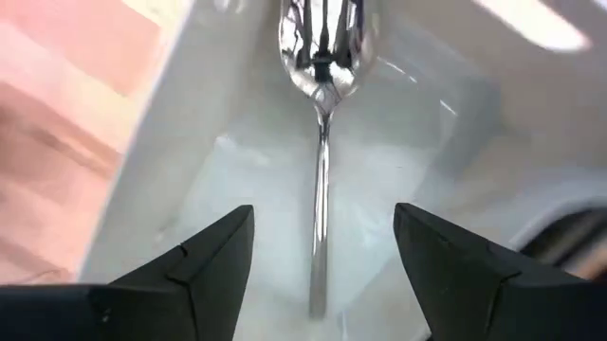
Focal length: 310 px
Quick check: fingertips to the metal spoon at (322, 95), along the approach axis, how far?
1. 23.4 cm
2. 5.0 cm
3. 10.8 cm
2

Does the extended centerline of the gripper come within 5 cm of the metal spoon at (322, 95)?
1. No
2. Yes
2

